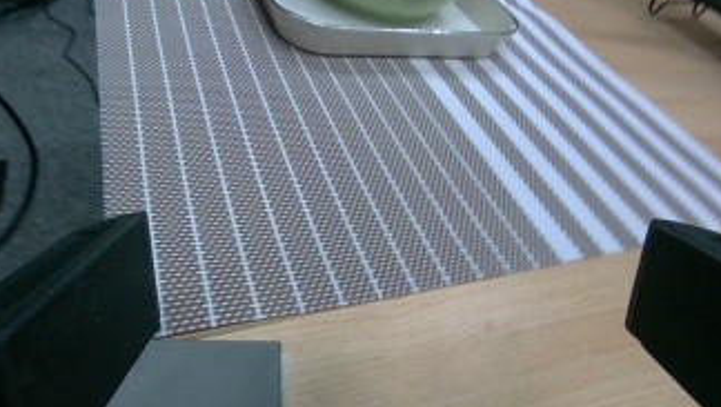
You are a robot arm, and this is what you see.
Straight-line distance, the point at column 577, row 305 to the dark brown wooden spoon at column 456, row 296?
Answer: I can't find the dark brown wooden spoon in this picture.
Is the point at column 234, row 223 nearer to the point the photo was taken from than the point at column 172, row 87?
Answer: Yes.
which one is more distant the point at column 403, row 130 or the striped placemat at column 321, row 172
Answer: The point at column 403, row 130.
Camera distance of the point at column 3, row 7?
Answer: About 1256 millimeters.
